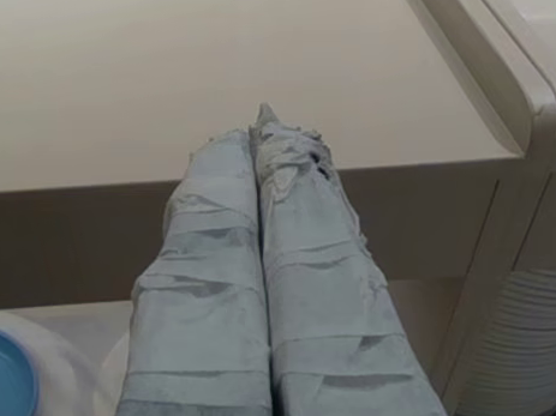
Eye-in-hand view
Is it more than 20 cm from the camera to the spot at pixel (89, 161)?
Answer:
Yes.
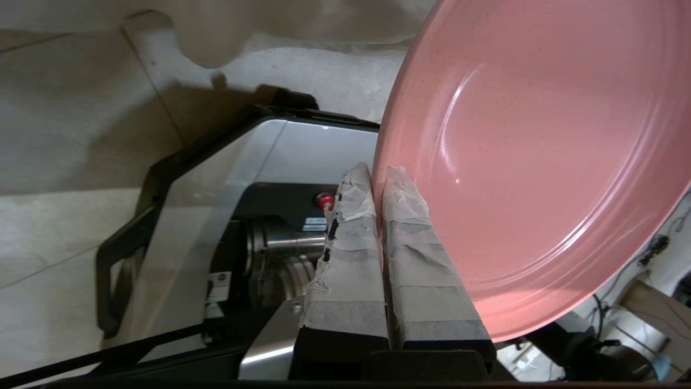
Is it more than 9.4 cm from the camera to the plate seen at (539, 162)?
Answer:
Yes.
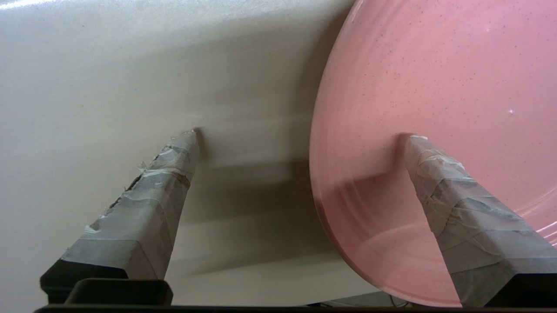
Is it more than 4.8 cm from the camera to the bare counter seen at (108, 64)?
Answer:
Yes.
